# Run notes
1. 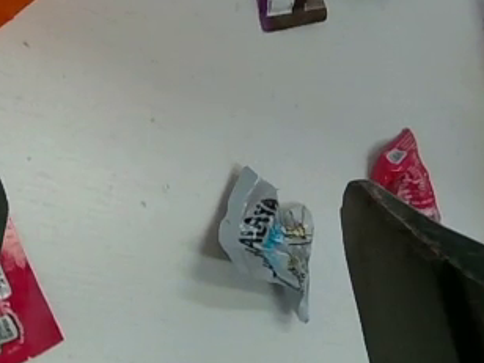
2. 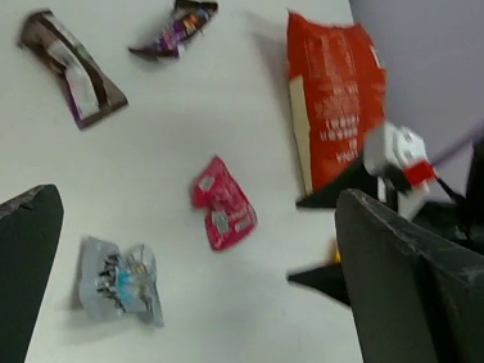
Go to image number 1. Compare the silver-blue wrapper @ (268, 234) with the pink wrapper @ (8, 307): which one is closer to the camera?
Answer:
pink wrapper
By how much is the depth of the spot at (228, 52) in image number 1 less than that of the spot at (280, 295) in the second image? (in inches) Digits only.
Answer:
8.5
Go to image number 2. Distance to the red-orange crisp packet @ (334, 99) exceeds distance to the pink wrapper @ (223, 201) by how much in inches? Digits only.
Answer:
3.7
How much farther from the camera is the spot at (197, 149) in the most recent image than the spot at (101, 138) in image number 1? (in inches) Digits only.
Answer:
9.4
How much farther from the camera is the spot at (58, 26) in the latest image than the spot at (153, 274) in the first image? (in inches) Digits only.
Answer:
3.9
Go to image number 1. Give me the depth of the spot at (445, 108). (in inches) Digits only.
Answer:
24.2
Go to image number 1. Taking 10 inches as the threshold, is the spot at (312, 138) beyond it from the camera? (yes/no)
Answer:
Yes.
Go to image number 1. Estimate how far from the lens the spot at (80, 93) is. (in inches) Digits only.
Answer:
14.6
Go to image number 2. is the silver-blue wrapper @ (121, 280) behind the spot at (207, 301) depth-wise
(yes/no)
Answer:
No.
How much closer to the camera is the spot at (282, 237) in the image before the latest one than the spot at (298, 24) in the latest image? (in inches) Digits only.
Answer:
9.3
